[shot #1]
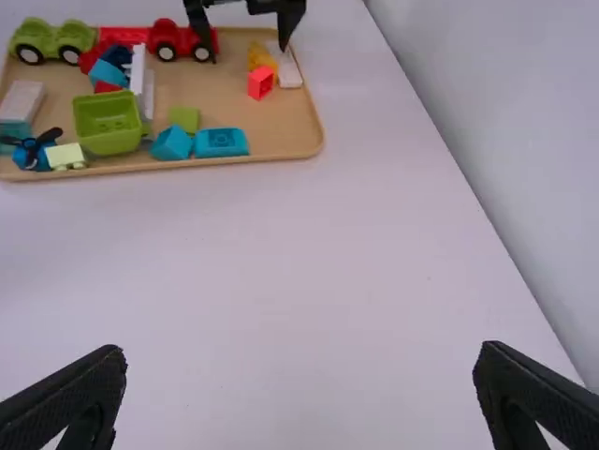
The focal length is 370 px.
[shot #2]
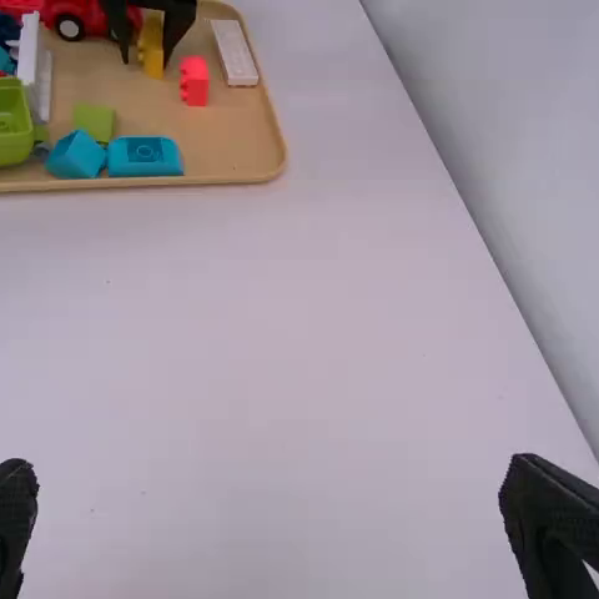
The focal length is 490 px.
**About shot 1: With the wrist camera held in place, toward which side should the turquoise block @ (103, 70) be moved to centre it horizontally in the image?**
right

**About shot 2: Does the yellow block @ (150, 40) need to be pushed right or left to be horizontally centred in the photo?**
right

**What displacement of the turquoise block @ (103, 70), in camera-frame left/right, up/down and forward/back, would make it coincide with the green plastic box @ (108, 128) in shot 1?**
25 millimeters right, then 80 millimeters down, then 34 millimeters back

